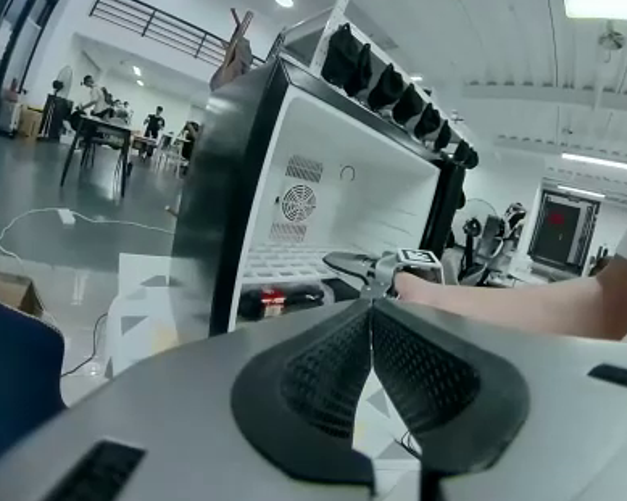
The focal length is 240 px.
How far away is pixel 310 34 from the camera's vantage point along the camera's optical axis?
0.905 metres

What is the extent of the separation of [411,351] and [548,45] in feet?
8.970

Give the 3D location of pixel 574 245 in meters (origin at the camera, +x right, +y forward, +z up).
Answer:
(4.360, 2.765, -0.234)

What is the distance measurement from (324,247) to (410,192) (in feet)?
0.807

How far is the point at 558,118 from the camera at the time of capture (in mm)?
1804

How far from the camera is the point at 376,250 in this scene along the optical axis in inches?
22.75

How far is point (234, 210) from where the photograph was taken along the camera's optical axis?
0.825 ft

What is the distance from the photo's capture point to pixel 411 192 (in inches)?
19.46

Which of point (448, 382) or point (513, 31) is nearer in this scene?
point (448, 382)

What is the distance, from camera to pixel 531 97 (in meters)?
1.659

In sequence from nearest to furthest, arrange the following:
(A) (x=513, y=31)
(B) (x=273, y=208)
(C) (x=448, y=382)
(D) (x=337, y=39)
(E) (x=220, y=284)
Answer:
(C) (x=448, y=382) < (E) (x=220, y=284) < (B) (x=273, y=208) < (D) (x=337, y=39) < (A) (x=513, y=31)

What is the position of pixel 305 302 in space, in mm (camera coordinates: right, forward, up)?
(-19, 572, -117)

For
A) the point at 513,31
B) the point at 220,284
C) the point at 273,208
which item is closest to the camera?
the point at 220,284

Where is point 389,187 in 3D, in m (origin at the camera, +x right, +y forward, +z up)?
(0.175, 0.537, 0.144)

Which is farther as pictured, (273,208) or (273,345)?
(273,208)

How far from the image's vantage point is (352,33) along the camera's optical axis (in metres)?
0.793

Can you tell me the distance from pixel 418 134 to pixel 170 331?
160.7 cm

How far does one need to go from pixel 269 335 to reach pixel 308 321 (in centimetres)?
1.7

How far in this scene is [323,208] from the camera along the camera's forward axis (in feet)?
1.846

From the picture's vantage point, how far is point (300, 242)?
0.567m

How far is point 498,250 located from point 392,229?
375.0cm

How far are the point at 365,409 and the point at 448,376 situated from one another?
1.291 ft

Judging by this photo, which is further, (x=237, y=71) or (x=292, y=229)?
(x=237, y=71)
